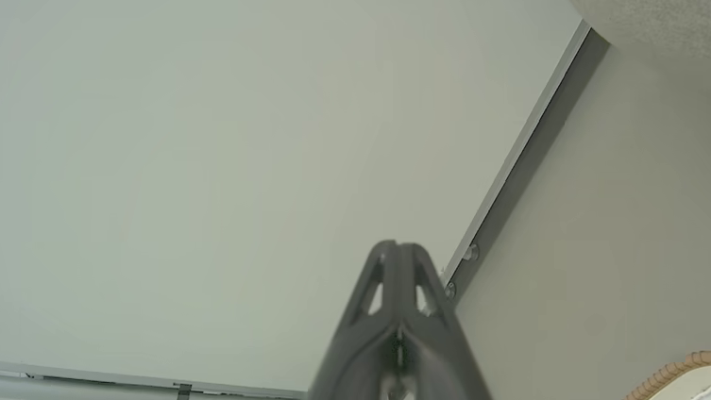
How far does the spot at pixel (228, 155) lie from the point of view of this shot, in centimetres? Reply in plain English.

Approximately 65.9 centimetres.

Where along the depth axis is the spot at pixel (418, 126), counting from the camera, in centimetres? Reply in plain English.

It's 66.6 centimetres away.

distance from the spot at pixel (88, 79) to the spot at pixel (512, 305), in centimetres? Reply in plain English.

I'd say 67.7 centimetres.

